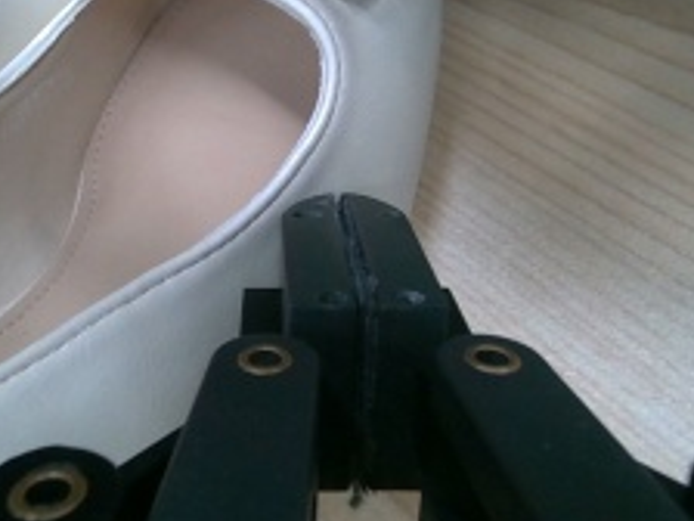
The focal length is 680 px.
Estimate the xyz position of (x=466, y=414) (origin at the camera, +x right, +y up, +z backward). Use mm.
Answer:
(11, -14, -66)

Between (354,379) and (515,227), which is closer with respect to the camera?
(354,379)

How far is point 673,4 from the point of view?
0.454 feet

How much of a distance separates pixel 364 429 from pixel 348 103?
0.185 ft

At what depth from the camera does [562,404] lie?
6.7 centimetres

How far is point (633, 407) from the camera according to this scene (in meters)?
0.12

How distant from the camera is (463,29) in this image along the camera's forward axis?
0.15 metres

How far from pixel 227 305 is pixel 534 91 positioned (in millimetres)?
78

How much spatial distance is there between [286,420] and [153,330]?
1.67 inches

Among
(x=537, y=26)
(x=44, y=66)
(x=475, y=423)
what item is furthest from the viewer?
(x=537, y=26)

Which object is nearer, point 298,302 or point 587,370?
point 298,302

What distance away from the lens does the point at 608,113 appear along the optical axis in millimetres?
135

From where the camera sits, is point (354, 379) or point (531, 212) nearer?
point (354, 379)

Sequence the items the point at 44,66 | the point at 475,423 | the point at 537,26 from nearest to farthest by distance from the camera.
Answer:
the point at 475,423
the point at 44,66
the point at 537,26

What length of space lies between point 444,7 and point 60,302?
0.346ft

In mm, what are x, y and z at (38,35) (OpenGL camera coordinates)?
(-56, 41, -115)

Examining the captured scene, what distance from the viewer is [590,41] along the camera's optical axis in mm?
140

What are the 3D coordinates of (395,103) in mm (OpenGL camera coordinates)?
(8, 28, -120)

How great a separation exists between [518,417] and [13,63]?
0.10 metres

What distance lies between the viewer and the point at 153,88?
15.7 cm

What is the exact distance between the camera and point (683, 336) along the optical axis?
123mm

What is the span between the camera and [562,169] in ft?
0.44

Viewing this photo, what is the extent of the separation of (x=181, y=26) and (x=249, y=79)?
0.99 inches
